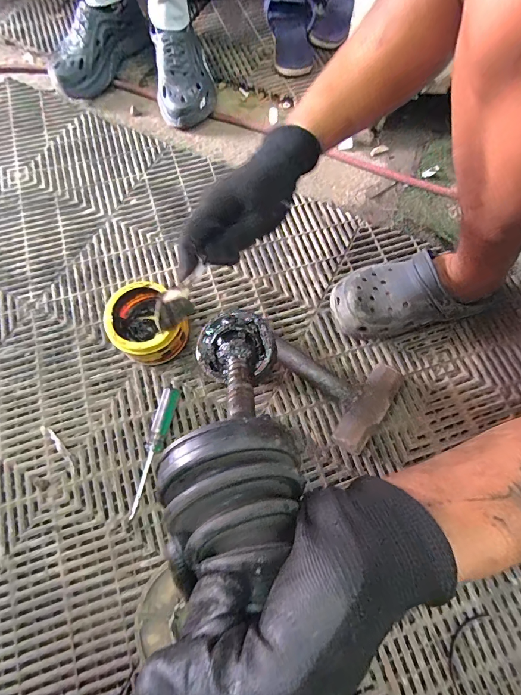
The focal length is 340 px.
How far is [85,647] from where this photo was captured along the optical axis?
0.379 metres

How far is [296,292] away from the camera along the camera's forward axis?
1.790 ft

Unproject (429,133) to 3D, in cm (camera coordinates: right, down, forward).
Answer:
(31.9, -40.2, 64.8)

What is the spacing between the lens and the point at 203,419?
476 millimetres

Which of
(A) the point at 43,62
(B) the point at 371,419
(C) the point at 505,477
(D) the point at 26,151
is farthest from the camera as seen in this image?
(A) the point at 43,62

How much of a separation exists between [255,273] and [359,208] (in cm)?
23.7

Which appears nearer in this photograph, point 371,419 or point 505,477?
point 505,477

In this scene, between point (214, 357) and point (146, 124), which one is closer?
point (214, 357)

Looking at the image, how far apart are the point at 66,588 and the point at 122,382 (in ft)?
0.845

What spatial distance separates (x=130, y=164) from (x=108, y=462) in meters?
0.524

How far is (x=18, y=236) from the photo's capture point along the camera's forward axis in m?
0.576

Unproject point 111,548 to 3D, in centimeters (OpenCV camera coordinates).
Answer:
(-18.6, 25.1, 41.4)

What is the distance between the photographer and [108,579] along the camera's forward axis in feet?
1.317

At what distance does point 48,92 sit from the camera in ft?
2.285

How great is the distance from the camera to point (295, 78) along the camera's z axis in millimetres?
693

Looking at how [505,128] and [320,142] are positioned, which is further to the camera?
[320,142]

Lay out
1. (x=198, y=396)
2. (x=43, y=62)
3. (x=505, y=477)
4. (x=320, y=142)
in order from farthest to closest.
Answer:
(x=43, y=62)
(x=198, y=396)
(x=320, y=142)
(x=505, y=477)

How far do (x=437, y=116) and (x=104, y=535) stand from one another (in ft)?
2.890

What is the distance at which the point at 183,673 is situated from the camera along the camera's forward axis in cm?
12.3

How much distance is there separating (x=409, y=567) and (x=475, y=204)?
12.94 inches

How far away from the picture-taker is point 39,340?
1.670ft

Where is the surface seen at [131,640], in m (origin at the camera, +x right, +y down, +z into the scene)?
(-0.150, 0.342, 0.382)

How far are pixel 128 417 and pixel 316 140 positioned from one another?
405mm
